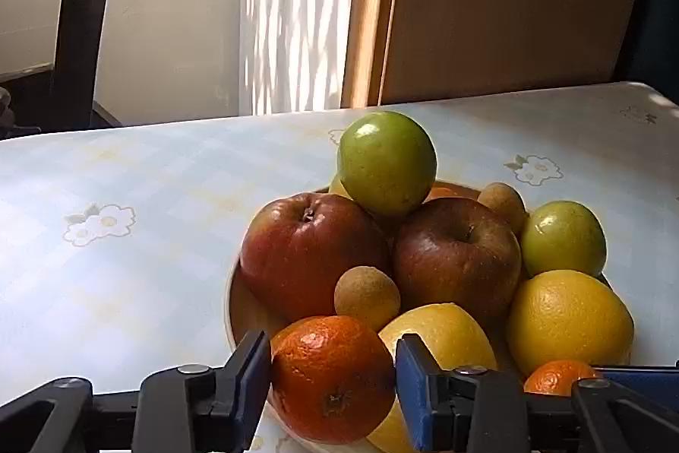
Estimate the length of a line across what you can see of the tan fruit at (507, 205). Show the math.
Physical span ≈ 2.7 cm
Opposite edges: (486, 186), (525, 222)
Apparent span = √((525 - 486)² + (222 - 186)²) = 53 px
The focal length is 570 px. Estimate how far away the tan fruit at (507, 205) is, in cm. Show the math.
Depth = focal length · physical span / apparent span = 570 · 2.7 / 53 = 29.0 cm
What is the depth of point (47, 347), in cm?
24.6
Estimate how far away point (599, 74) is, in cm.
58.8
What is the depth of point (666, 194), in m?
0.396
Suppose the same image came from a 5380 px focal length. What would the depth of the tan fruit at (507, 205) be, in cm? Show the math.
Depth = focal length · physical span / apparent span = 5380 · 2.7 / 53 = 274.1 cm
